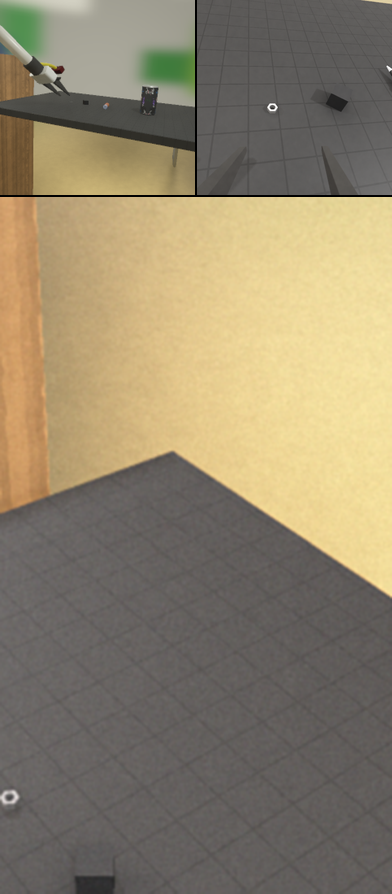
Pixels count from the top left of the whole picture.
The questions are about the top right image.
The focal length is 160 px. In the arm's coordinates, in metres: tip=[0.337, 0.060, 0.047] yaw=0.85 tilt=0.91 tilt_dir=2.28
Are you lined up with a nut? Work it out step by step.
Nut: pixel (272, 106)
Spot straight below the gripper: (279, 166)
Gap right in the image ≈ -0.012 m
Gap up in the image ≈ 0.063 m
Image right, in the arm's axes = (cos(yaw), sin(yaw)) = (cos(0.85), sin(0.85)) = (0.660, 0.751)
Image up, in the arm's axes = (-sin(yaw), cos(yaw)) = (-0.751, 0.660)
Move = gap right * image right + gap up * image up = -0.012 * (0.660, 0.751) + 0.063 * (-0.751, 0.660) = (-0.055, 0.033) m
New position = tip + move = (0.337, 0.060) + (-0.055, 0.033) = (0.282, 0.093) m
Distance to move = sqrt((-0.055)^2 + 0.033^2) = 0.064 m
Lined up (within 0.02 m)? 0.064 >= 0.02, so no
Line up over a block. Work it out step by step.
Block: pixel (339, 97)
Spot straight below the gripper: (279, 166)
Gap right in the image ≈ 0.060 m
Gap up in the image ≈ 0.071 m
Image right, in the arm's axes = (cos(yaw), sin(yaw)) = (cos(0.85), sin(0.85)) = (0.660, 0.751)
Image up, in the arm's axes = (-sin(yaw), cos(yaw)) = (-0.751, 0.660)
Move = gap right * image right + gap up * image up = 0.060 * (0.660, 0.751) + 0.071 * (-0.751, 0.660) = (-0.014, 0.092) m
New position = tip + move = (0.337, 0.060) + (-0.014, 0.092) = (0.323, 0.152) m
Distance to move = sqrt((-0.014)^2 + 0.092^2) = 0.093 m
Already lined up (within 0.02 m)? 0.093 >= 0.02, so no
